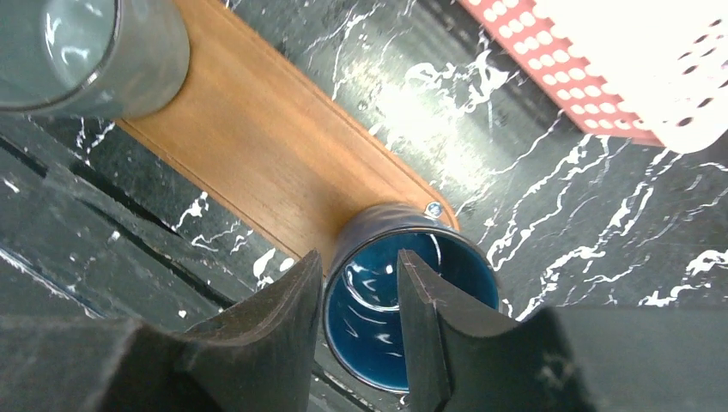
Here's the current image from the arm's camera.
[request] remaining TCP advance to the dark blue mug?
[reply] 1.8 cm
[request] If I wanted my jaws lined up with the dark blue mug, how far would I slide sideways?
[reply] Right 1.9 cm
